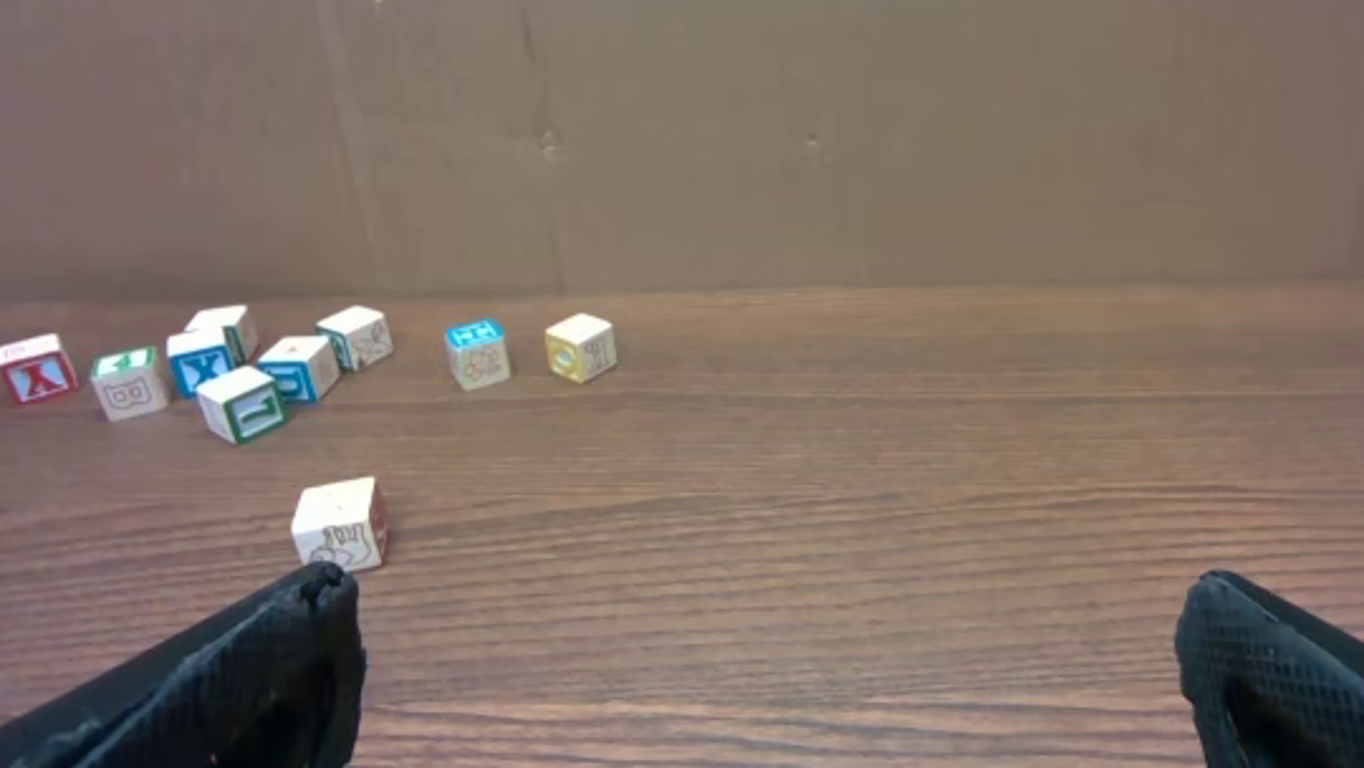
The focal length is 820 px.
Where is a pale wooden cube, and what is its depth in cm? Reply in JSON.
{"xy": [579, 339], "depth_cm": 50.1}
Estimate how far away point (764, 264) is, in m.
0.632
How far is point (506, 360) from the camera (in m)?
0.513
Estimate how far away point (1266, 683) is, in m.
0.079
